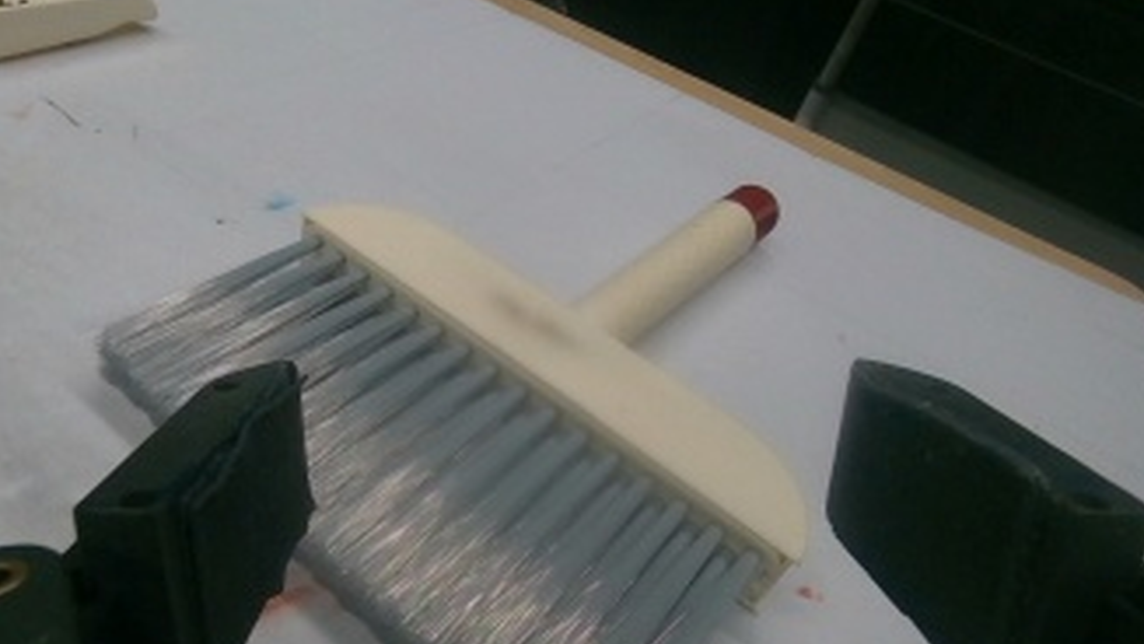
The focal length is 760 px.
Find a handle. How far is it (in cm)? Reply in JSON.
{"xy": [631, 302], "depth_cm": 23.6}
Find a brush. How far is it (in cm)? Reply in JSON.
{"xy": [558, 516], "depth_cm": 16.9}
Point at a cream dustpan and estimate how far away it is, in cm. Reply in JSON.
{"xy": [54, 15], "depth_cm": 28.8}
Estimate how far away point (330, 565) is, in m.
0.15
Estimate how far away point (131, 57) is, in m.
0.31
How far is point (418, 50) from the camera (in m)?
0.39
